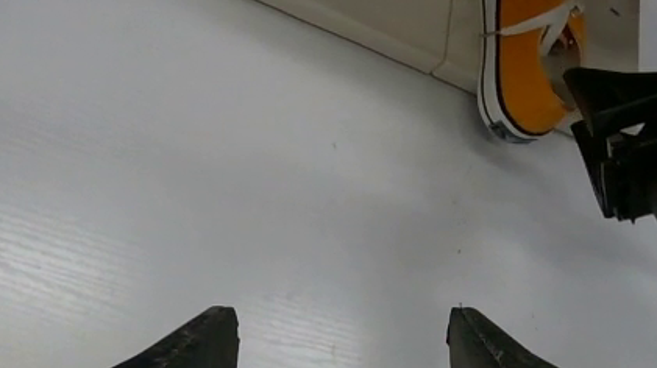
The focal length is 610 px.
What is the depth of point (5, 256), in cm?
36.0
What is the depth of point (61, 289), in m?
0.371
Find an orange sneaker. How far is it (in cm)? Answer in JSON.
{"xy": [534, 10], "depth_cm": 47.7}
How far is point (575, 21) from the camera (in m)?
0.487
